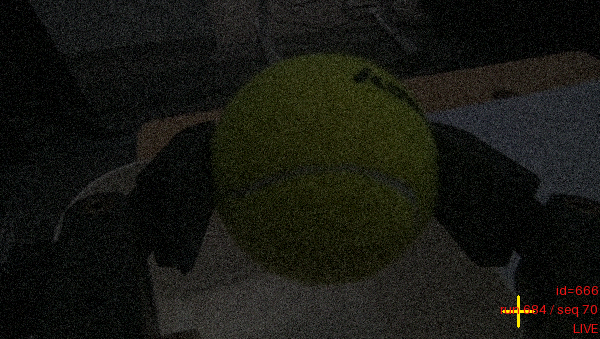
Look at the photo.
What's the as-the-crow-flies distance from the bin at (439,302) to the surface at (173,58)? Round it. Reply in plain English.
1.7 meters or so.
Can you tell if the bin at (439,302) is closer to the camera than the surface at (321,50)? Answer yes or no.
Yes
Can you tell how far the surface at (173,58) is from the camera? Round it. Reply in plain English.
The camera is 1.6 meters from the surface at (173,58).
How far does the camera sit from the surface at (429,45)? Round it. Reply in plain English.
I'd say 1.8 meters.
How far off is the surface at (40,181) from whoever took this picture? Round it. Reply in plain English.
Somewhere near 1.1 meters.
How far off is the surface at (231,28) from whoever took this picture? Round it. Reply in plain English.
Somewhere near 1.8 meters.
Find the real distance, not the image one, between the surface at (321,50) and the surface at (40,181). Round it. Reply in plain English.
They're about 1.4 meters apart.
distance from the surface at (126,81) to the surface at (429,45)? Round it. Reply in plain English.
1.7 meters or so.
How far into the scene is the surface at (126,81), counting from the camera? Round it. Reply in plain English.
1.5 meters or so.
